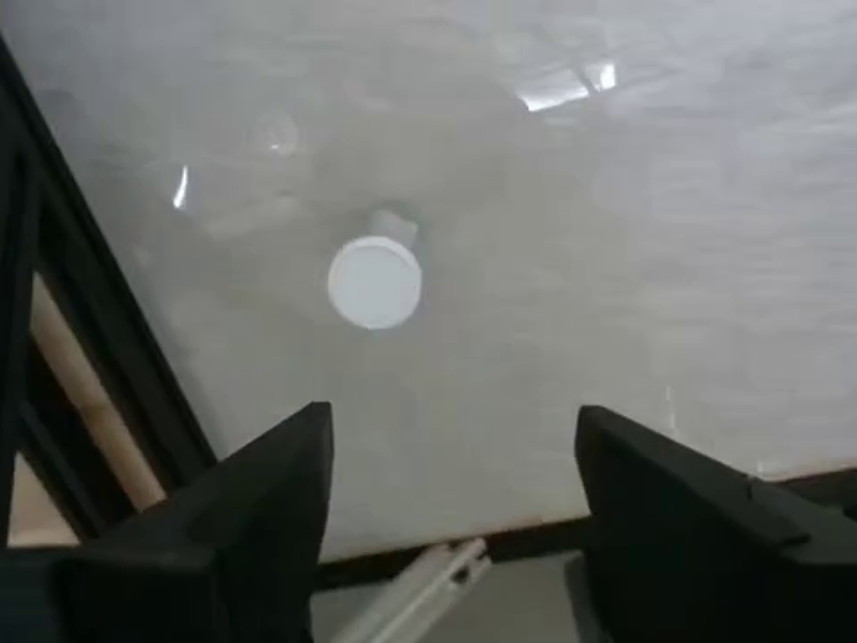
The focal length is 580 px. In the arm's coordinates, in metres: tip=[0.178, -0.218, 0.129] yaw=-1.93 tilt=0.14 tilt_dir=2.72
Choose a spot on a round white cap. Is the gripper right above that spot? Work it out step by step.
Round white cap: at (374, 270)
Going straight down, the gripper lands at: (435, 224)
Gap right in the picture ≈ -0.020 m
Gap up in the picture ≈ 0.004 m
Picture right, in the arm's axes = (cos(yaw), sin(yaw)) = (cos(-1.93), sin(-1.93)) = (-0.352, -0.936)
Picture up, in the arm's axes = (-sin(yaw), cos(yaw)) = (0.936, -0.352)
Move = gap right × picture right + gap up × picture up = -0.020 × (-0.352, -0.936) + 0.004 × (0.936, -0.352) = (0.011, 0.017) m
Target = tip + move = (0.178, -0.218) + (0.011, 0.017) = (0.189, -0.201) m
Length of the move = √(0.011² + 0.017²) = 0.02025 m
Lined up (within 0.02 m)? 0.02025 ≥ 0.02, so no
